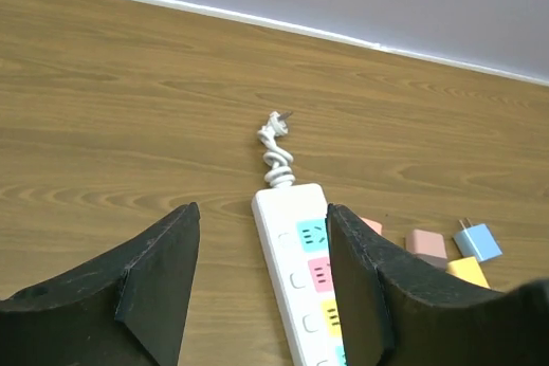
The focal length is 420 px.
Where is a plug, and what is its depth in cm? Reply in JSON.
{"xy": [474, 239], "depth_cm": 49.6}
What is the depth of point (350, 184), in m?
0.520
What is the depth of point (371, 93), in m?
0.619
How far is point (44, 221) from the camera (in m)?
0.394
